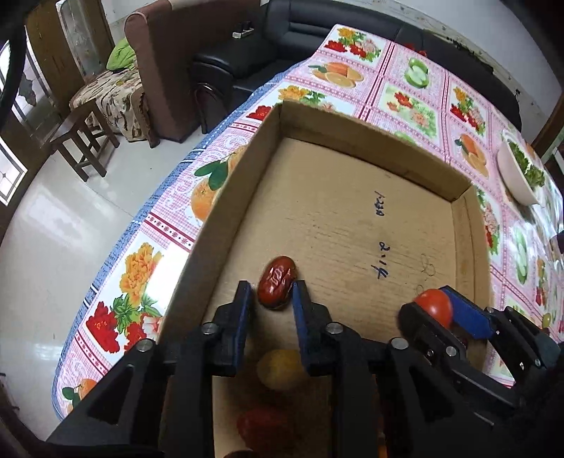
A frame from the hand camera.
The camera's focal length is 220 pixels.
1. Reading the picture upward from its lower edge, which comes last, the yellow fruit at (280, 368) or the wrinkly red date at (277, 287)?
The wrinkly red date.
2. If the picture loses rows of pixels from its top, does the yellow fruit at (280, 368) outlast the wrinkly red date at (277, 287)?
Yes.
